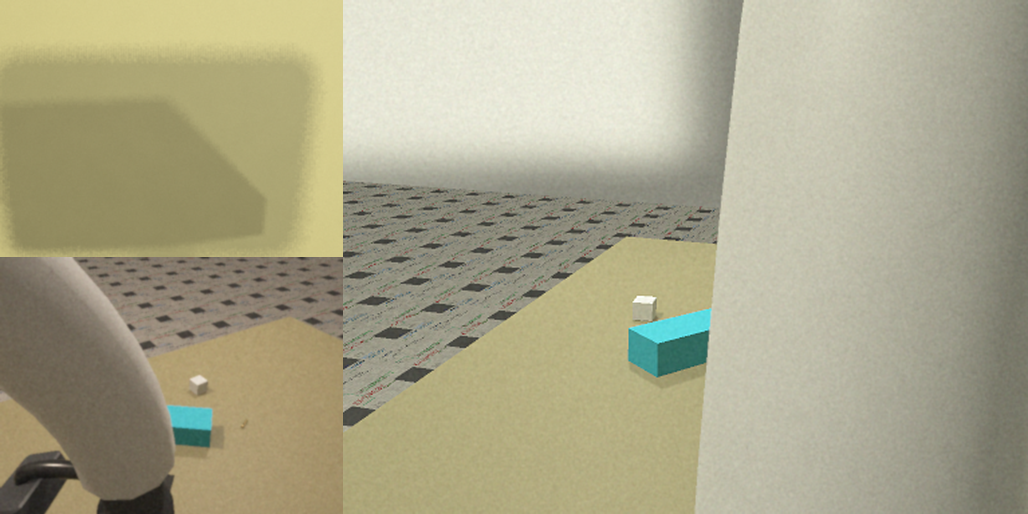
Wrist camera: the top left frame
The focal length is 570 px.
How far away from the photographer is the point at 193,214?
0.131 meters

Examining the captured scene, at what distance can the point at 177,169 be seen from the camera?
126 mm

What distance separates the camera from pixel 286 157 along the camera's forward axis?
12.4 centimetres

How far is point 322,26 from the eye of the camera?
0.111 metres

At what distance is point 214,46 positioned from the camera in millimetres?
113

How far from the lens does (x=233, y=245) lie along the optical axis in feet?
0.442

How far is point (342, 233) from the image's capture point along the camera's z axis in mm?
133

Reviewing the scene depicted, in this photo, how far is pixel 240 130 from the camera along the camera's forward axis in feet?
0.398
